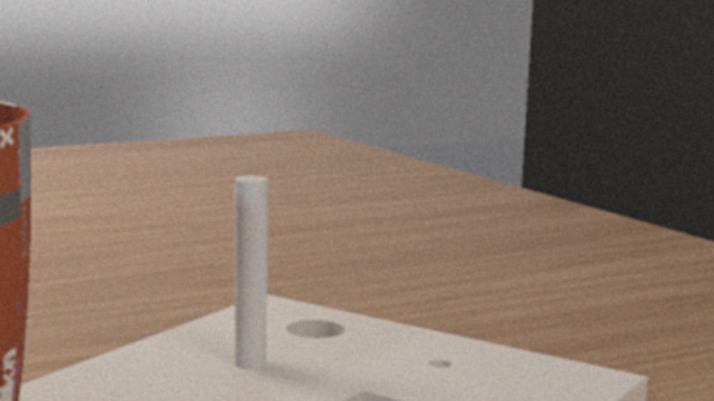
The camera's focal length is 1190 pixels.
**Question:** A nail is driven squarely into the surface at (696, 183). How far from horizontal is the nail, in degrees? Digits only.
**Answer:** 0

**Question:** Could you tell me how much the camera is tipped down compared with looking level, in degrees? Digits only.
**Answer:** 12

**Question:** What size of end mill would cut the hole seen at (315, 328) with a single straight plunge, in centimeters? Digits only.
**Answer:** 2

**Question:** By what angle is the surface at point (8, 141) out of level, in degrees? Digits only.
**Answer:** 89

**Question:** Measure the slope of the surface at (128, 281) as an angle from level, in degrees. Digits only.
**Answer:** 0

